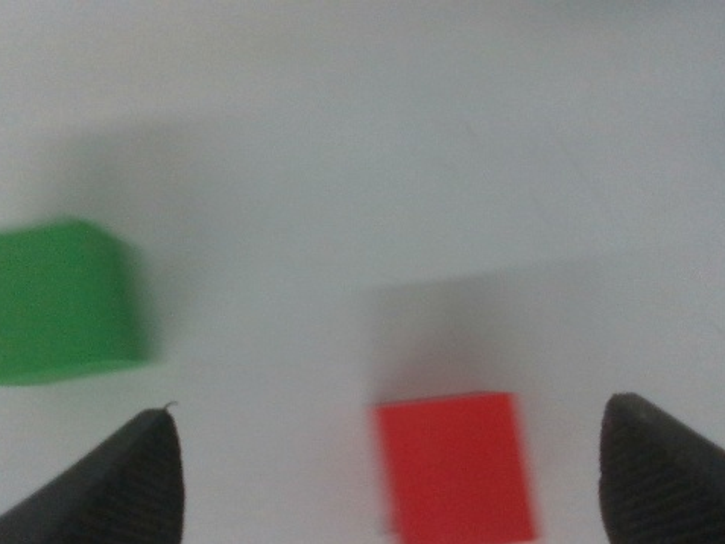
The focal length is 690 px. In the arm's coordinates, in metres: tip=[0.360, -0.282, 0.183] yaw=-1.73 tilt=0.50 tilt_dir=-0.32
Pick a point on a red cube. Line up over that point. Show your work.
Red cube: pixel (456, 462)
Going straight down, the gripper lands at: (351, 400)
Error right in the picture ≈ 0.032 m
Error up in the picture ≈ -0.019 m
Picture right, in the arm's axes = (cos(yaw), sin(yaw)) = (cos(-1.73), sin(-1.73)) = (-0.159, -0.987)
Picture up, in the arm's axes = (-sin(yaw), cos(yaw)) = (0.987, -0.159)
Move = error right · picture right + error up · picture up = 0.032 · (-0.159, -0.987) + (-0.019) · (0.987, -0.159) = (-0.024, -0.029) m
Goal = tip + move = (0.360, -0.282) + (-0.024, -0.029) = (0.336, -0.311) m
Distance to move = √((-0.024)² + (-0.029)²) = 0.038 m
Lined up before moving (within 0.02 m)? 0.038 ≥ 0.02, so no
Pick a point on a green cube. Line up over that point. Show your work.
Green cube: pixel (40, 301)
Going straight down, the gripper lands at: (351, 400)
Error right in the picture ≈ -0.107 m
Error up in the picture ≈ 0.040 m
Picture right, in the arm's axes = (cos(yaw), sin(yaw)) = (cos(-1.73), sin(-1.73)) = (-0.159, -0.987)
Picture up, in the arm's axes = (-sin(yaw), cos(yaw)) = (0.987, -0.159)
Move = error right · picture right + error up · picture up = -0.107 · (-0.159, -0.987) + 0.040 · (0.987, -0.159) = (0.056, 0.099) m
Goal = tip + move = (0.360, -0.282) + (0.056, 0.099) = (0.416, -0.183) m
Distance to move = √(0.056² + 0.099²) = 0.114 m
Lined up before moving (within 0.02 m)? 0.114 ≥ 0.02, so no
